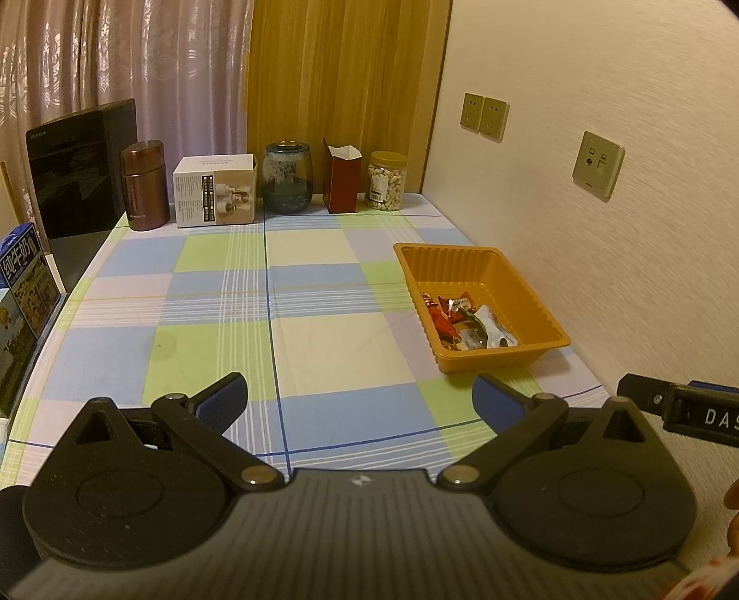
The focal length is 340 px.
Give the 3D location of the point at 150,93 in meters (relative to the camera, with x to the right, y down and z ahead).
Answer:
(-0.968, -0.925, 1.190)

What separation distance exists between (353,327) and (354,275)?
13.9cm

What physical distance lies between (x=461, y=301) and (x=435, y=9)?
76.8cm

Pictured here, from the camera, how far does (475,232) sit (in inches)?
29.78

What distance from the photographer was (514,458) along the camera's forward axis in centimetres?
6.4

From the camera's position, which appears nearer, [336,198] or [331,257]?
[331,257]

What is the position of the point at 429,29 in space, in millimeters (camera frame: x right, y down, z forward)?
(183, -689, 697)

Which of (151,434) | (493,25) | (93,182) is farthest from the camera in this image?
(93,182)

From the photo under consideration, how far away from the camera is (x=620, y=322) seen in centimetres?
40.2

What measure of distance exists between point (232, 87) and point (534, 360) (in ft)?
5.181

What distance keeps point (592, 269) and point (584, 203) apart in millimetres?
106

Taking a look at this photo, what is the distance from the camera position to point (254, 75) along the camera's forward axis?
67.7 cm

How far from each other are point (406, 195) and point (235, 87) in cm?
101.6

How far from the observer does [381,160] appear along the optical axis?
0.796m

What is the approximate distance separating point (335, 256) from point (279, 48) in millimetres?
527

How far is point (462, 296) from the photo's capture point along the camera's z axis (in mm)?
547

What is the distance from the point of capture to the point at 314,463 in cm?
32.5

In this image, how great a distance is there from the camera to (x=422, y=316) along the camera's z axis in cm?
43.8

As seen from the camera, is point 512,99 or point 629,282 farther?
point 512,99

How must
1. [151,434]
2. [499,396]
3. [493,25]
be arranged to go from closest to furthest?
[151,434], [499,396], [493,25]

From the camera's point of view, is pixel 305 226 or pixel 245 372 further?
pixel 305 226

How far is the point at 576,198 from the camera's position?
466 mm

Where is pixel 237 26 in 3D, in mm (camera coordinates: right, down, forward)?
(-543, -1186, 1125)
